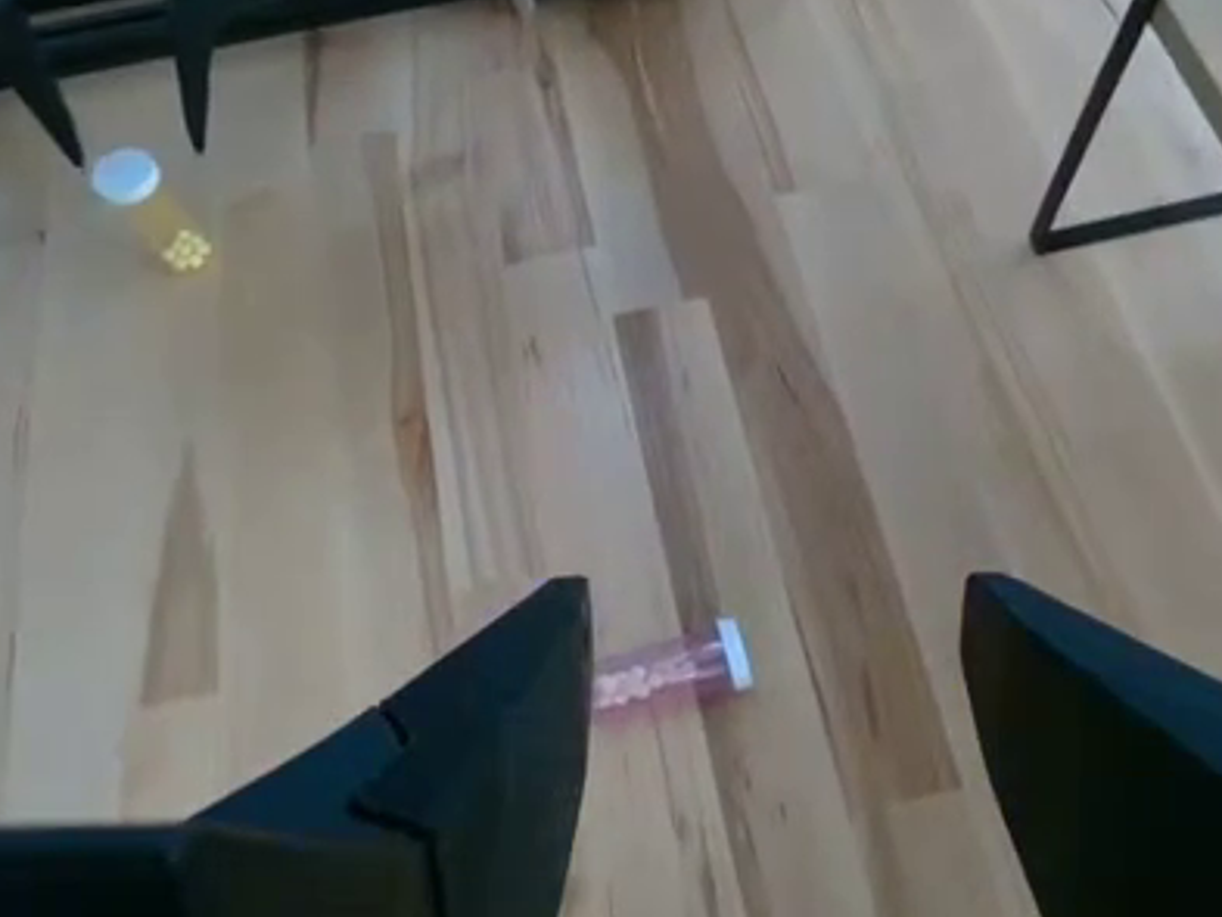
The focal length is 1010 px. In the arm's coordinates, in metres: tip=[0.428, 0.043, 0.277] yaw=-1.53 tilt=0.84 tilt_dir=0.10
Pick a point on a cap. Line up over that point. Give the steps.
Cap: at (729, 626)
Going straight down, the gripper lands at: (777, 862)
Offset right in the image ≈ -0.016 m
Offset up in the image ≈ 0.080 m
Image right, in the arm's axes = (cos(yaw), sin(yaw)) = (cos(-1.53), sin(-1.53)) = (0.041, -0.999)
Image up, in the arm's axes = (-sin(yaw), cos(yaw)) = (0.999, 0.041)
Move = offset right · image right + offset up · image up = -0.016 · (0.041, -0.999) + 0.080 · (0.999, 0.041) = (0.079, 0.019) m
Target = tip + move = (0.428, 0.043) + (0.079, 0.019) = (0.507, 0.062) m
Distance to move = √(0.079² + 0.019²) = 0.081 m
Lined up before the move (within 0.02 m)? 0.081 ≥ 0.02, so no
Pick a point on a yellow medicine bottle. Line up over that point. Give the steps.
Yellow medicine bottle: at (129, 188)
Going straight down, the gripper lands at: (777, 862)
Offset right in the image ≈ -0.265 m
Offset up in the image ≈ 0.255 m
Image right, in the arm's axes = (cos(yaw), sin(yaw)) = (cos(-1.53), sin(-1.53)) = (0.041, -0.999)
Image up, in the arm's axes = (-sin(yaw), cos(yaw)) = (0.999, 0.041)
Move = offset right · image right + offset up · image up = -0.265 · (0.041, -0.999) + 0.255 · (0.999, 0.041) = (0.244, 0.275) m
Target = tip + move = (0.428, 0.043) + (0.244, 0.275) = (0.672, 0.318) m
Distance to move = √(0.244² + 0.275²) = 0.368 m
Lined up before the move (within 0.02 m)? 0.368 ≥ 0.02, so no
